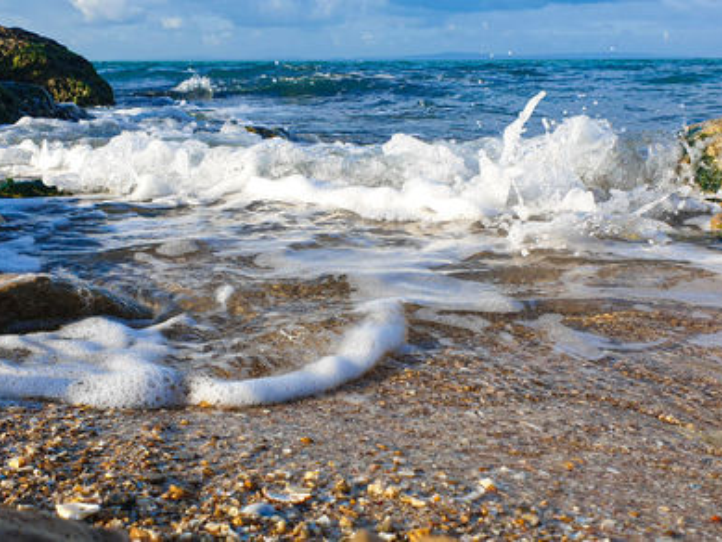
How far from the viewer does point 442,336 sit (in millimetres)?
2887

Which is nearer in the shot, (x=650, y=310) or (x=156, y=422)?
(x=156, y=422)

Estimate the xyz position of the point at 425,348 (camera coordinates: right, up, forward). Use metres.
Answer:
(0.26, -0.30, 2.75)

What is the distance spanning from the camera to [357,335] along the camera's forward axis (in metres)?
2.79

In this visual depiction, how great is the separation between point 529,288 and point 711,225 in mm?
2180

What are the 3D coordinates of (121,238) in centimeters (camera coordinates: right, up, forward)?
(-159, 22, 461)

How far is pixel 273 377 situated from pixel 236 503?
2.95 feet

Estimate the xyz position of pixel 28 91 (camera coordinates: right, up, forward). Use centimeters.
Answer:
(-581, 313, 1210)

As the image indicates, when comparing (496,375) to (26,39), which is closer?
(496,375)

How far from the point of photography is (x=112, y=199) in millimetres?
6126

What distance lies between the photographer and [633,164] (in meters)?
6.40

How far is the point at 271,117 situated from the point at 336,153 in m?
7.77

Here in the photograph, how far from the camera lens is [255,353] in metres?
2.64

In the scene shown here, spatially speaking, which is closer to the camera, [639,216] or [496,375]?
[496,375]

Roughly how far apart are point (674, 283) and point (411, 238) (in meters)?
1.71

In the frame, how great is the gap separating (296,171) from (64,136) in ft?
13.5

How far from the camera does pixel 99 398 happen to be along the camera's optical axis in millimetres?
2197

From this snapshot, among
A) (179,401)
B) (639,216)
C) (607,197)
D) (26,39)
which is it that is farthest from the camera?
(26,39)

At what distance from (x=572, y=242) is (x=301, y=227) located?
6.09 feet

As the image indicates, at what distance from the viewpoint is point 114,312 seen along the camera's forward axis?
3009 millimetres

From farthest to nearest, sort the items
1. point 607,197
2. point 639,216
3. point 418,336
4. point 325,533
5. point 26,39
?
1. point 26,39
2. point 607,197
3. point 639,216
4. point 418,336
5. point 325,533

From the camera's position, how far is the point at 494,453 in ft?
6.09

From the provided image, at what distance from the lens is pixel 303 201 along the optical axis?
19.6 ft
